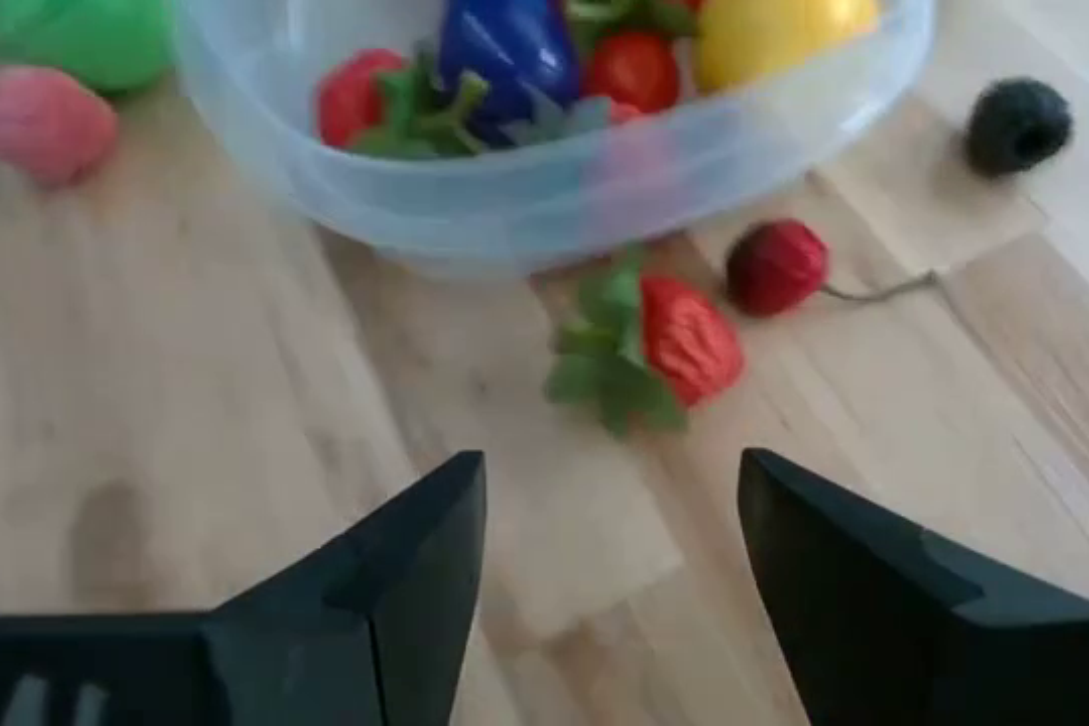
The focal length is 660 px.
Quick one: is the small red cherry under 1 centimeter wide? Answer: no
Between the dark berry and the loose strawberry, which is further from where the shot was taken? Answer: the dark berry
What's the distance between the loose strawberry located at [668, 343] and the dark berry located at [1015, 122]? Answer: 11.5 centimeters
